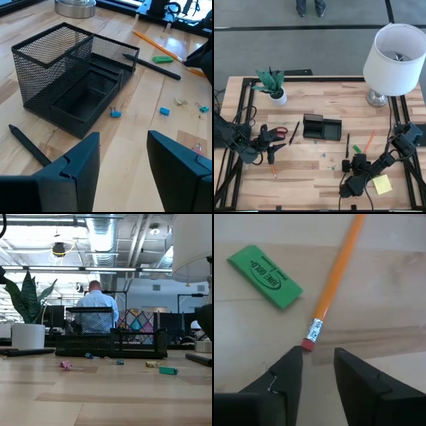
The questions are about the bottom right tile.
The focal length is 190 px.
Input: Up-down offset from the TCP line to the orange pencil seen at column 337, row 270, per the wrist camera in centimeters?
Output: up by 4.3 centimetres
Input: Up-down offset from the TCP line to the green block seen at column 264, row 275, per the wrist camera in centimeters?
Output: up by 4.2 centimetres
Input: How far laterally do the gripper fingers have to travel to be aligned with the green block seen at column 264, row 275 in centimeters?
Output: left by 3.0 centimetres
